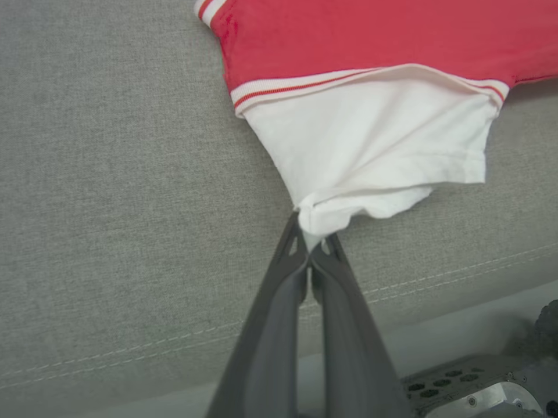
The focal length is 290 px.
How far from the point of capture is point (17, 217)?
15.4cm

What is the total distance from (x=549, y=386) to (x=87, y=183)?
55.1 cm

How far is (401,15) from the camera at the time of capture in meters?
0.200

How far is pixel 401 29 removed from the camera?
0.197 meters

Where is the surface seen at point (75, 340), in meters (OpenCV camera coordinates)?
(-0.103, 0.067, 0.149)

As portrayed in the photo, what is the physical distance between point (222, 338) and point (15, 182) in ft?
0.465

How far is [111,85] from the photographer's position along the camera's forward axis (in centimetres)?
17.6

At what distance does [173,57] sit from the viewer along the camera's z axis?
184 millimetres

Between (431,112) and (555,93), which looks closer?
(431,112)

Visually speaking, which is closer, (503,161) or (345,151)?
(345,151)

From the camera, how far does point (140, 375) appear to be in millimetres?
154

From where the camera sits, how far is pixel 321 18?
0.637 ft

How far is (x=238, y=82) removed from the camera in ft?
0.568

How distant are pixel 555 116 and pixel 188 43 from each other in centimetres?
27.8

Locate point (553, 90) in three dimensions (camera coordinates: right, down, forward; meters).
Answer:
(0.219, -0.094, 0.200)

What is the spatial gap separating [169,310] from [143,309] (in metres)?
0.013

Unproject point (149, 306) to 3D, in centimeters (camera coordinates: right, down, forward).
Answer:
(-6.8, 5.1, 15.5)

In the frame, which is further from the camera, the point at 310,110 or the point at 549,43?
the point at 549,43

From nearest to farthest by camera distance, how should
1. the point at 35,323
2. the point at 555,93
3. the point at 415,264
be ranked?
the point at 35,323
the point at 415,264
the point at 555,93

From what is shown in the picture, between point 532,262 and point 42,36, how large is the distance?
372mm

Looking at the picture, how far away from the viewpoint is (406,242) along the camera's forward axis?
6.89 inches

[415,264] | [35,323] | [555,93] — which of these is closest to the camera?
[35,323]

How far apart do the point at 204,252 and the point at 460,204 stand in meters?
0.165
